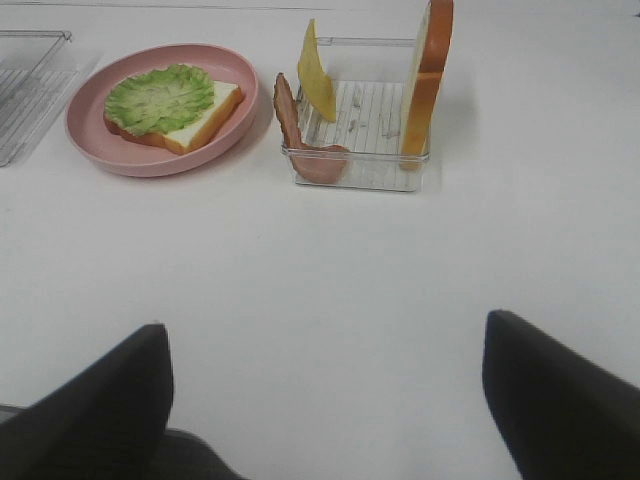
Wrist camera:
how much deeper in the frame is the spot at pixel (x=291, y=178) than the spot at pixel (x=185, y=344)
Approximately 0.107 m
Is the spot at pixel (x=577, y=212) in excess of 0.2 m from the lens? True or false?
True
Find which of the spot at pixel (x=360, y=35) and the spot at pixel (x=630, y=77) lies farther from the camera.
The spot at pixel (x=360, y=35)
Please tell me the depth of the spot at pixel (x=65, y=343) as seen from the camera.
Approximately 0.395 m
